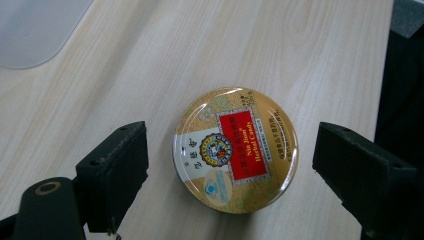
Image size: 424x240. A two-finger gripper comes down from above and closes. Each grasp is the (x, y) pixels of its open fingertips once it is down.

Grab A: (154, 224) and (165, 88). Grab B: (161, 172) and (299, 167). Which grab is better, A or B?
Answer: B

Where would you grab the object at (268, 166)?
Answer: [[187, 97], [280, 208]]

